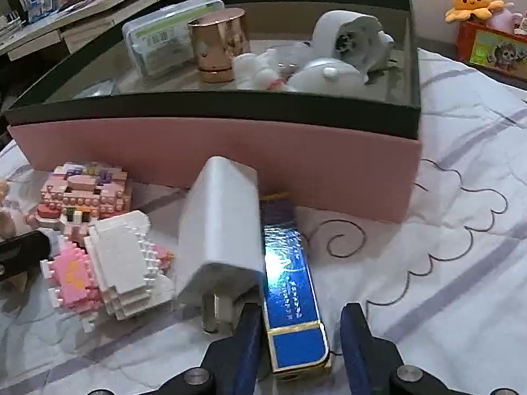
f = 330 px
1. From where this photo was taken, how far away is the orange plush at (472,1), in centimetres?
Close to 75.9 centimetres.
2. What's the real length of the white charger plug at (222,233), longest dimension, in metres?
Roughly 0.068 metres.
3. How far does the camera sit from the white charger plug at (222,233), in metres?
0.109 metres from the camera.
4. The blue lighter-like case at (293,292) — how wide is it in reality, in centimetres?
Probably around 1.7 centimetres.
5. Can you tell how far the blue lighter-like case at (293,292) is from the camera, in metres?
About 0.114 metres from the camera.
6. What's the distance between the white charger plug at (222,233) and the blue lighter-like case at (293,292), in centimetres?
approx 3.2 centimetres
